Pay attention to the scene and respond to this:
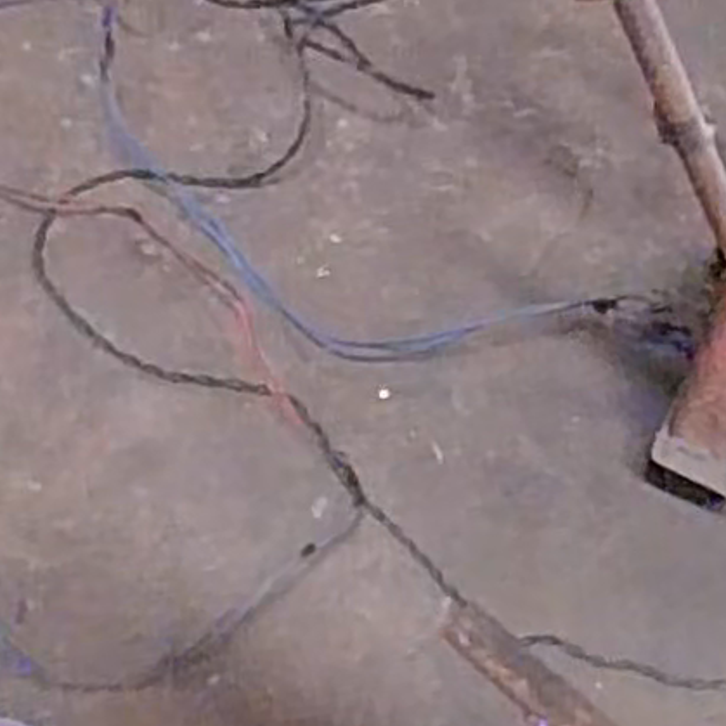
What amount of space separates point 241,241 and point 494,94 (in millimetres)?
421

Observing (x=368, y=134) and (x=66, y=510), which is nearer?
(x=66, y=510)

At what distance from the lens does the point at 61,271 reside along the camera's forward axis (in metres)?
1.620

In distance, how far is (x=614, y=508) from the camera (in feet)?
4.622

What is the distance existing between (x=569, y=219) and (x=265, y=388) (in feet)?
1.517

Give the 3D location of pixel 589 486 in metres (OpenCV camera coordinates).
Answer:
(0.273, 0.148, 1.424)

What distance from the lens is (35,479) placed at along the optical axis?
1.476 m

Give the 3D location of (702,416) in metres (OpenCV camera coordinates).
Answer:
(0.355, 0.056, 1.223)

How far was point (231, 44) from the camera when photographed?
176.8 centimetres

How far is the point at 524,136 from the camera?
66.01 inches

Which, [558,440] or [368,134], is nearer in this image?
[558,440]

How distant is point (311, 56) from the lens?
5.650 ft

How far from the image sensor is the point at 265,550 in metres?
1.425

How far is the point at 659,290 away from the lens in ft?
4.826

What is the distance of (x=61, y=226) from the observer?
65.21 inches

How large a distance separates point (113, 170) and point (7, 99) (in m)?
0.197

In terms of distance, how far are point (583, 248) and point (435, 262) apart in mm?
196

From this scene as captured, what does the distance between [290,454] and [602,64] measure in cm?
73.0

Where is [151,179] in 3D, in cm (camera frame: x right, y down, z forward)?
(-27.7, -24.5, 167.4)

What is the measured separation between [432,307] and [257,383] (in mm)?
237
